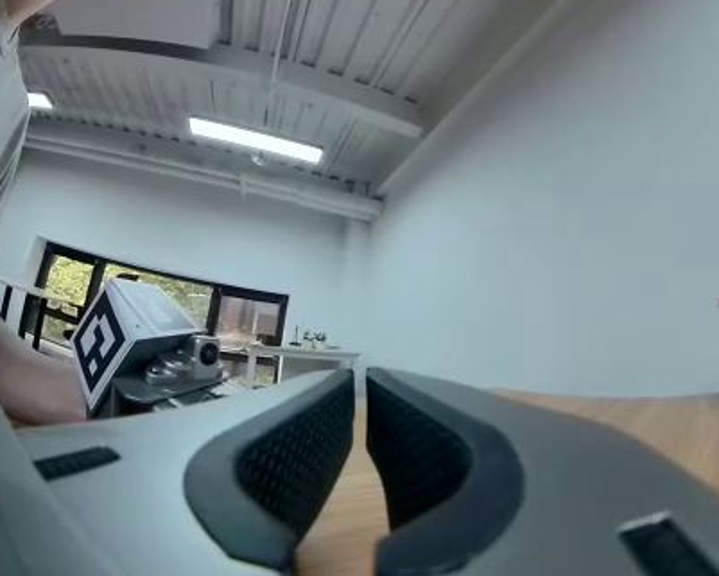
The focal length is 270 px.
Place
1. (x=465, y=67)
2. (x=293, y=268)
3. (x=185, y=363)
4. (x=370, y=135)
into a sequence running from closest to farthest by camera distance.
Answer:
(x=185, y=363) < (x=465, y=67) < (x=370, y=135) < (x=293, y=268)

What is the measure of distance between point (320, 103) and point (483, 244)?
5.903 ft

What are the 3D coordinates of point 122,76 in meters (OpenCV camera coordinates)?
(-2.471, -2.042, 1.672)

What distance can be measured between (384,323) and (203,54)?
9.696 feet

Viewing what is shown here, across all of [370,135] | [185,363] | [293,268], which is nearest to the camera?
[185,363]

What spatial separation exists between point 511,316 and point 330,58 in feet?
7.790

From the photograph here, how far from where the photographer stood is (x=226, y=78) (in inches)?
66.18

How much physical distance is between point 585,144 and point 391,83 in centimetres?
177.1

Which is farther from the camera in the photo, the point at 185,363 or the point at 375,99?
the point at 375,99

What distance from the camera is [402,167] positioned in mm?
2647

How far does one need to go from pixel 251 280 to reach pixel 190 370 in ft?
11.418

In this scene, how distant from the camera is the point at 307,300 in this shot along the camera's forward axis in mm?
3628

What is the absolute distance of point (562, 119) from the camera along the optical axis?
1.032 metres

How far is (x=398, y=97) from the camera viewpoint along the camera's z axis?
2.136 metres

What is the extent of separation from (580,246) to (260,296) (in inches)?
135.56

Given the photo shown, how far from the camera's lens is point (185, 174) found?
9.236 ft

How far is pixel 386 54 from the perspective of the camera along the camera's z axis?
1698 mm

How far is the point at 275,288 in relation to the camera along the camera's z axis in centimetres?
350.2

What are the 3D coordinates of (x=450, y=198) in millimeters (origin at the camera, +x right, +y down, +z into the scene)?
(715, -677, 1947)

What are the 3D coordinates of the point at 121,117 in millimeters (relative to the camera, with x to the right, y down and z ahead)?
(-2978, -1955, 2225)

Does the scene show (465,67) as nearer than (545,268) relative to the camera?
No

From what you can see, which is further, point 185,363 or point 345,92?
point 345,92

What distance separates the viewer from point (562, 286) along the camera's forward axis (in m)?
1.085
